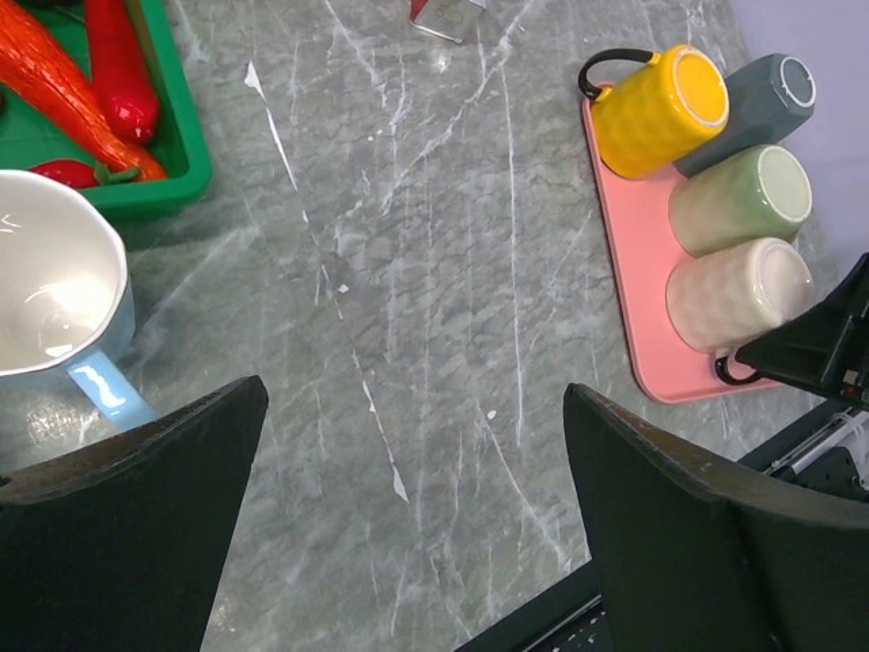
- lens-to-white cup seen at (737, 292) distance: 43.0 centimetres
- the pink tray seen at (674, 374) along-axis distance ahead of gripper: 19.5 centimetres
- the green mug seen at (752, 196) along-axis offset from the jaw tips: 29.4 centimetres
- fingertips → the light-blue handle seen at (95, 372): 14.5 centimetres
- the pink tray seen at (674, 374) lateral offset from jaws: right by 22.2 centimetres
- the white cup seen at (737, 292) lateral position vs fingertips: right by 25.2 centimetres
- required lateral move for the green mug seen at (752, 196): right
